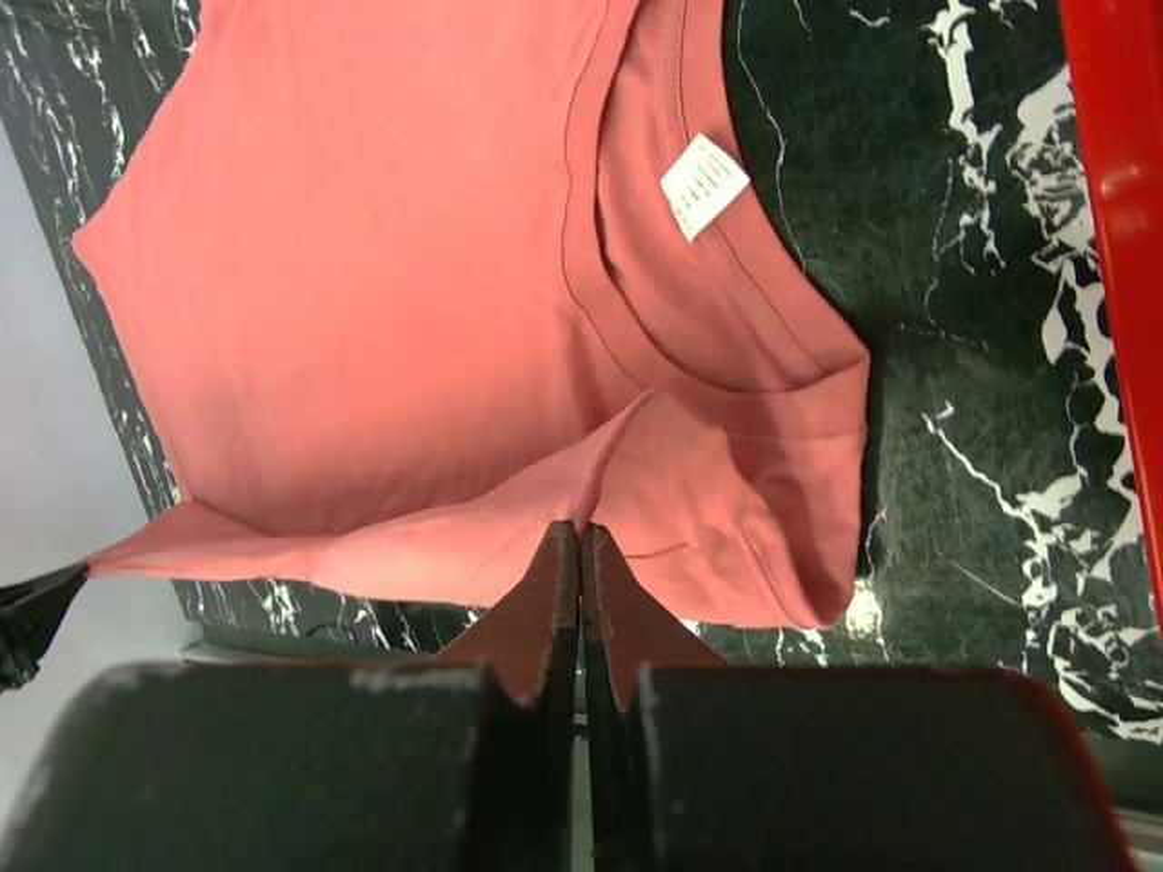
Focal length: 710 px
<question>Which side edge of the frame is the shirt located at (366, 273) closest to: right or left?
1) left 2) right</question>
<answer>1</answer>
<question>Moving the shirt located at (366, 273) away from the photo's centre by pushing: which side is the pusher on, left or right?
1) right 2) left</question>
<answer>1</answer>
